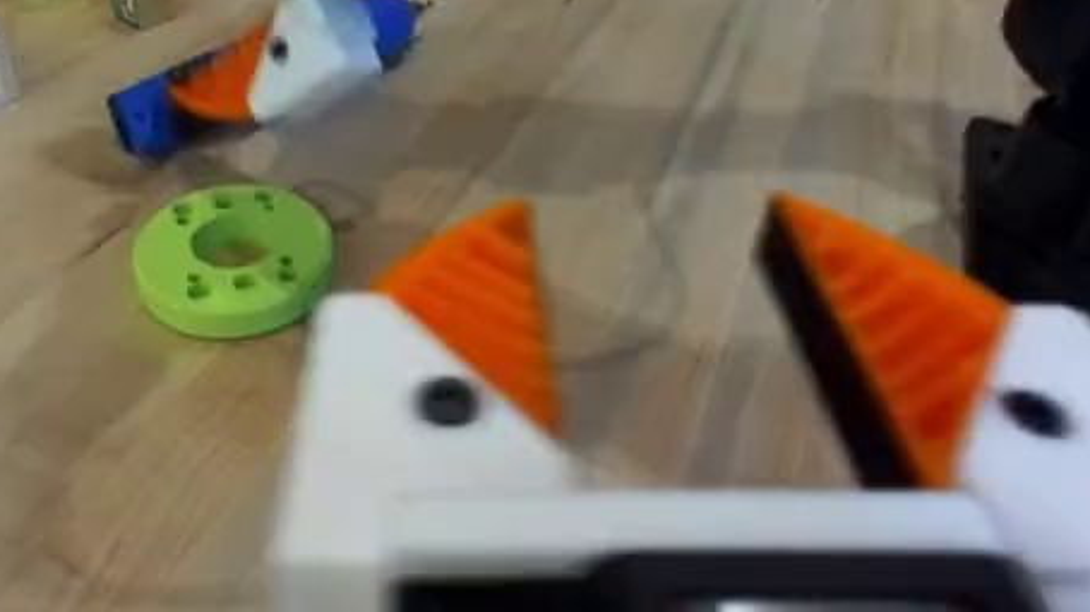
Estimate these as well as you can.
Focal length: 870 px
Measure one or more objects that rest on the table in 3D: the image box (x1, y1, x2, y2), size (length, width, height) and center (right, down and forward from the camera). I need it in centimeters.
green round disc: [132, 185, 334, 338], [8.4, 8.3, 2.0], [-13.9, -1.7, 38.3] cm

